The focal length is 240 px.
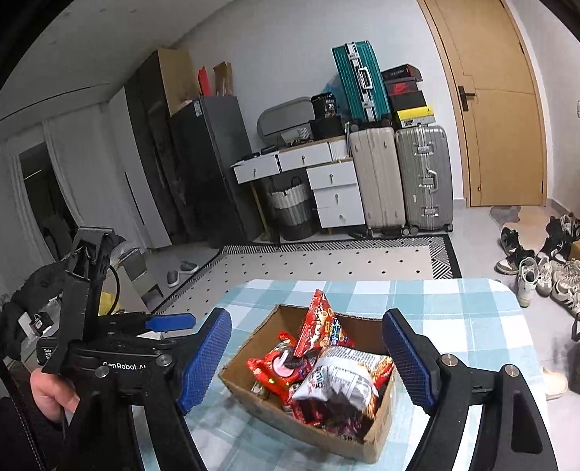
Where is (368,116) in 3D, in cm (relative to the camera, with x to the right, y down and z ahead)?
(55.7, -87.9, 152.9)

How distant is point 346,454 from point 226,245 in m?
2.552

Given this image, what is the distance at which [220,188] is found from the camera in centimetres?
224.0

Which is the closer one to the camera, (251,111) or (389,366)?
(389,366)

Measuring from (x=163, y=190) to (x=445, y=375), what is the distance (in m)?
3.293

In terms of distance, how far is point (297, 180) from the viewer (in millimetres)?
2189

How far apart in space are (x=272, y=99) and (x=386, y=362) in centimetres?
247.0

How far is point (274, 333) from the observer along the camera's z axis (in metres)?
0.366

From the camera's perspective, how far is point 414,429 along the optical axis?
0.669 feet

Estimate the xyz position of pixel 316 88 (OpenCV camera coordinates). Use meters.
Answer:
(0.220, -1.390, 1.941)

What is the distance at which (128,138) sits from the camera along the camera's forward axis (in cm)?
262.6

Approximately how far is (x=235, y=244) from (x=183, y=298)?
2.789ft

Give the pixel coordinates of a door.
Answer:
[493,98]

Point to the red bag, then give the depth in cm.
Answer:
(321, 326), 30.9 cm

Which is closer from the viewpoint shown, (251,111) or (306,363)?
(306,363)

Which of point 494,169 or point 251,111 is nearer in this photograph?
point 494,169

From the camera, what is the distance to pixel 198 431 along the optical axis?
0.920ft

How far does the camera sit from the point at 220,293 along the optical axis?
178.8cm

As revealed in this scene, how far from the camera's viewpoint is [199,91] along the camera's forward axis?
228.0 centimetres
